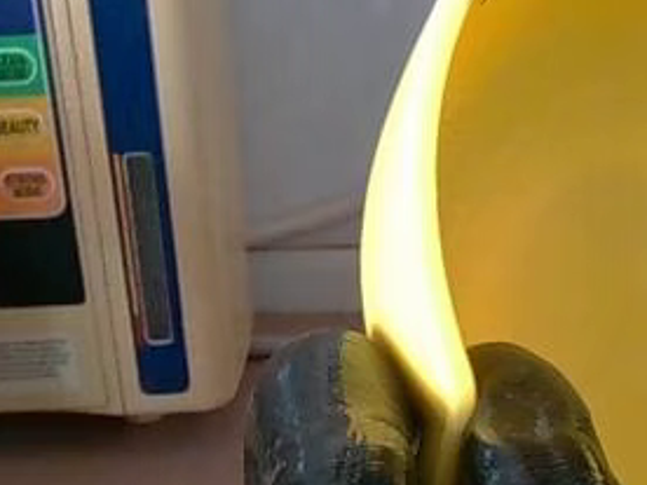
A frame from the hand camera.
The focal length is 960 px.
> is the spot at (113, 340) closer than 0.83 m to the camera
yes
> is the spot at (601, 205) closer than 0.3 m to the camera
yes
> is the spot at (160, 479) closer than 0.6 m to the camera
yes
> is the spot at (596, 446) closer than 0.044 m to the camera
no
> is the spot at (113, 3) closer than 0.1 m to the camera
no
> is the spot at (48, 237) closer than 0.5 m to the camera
yes
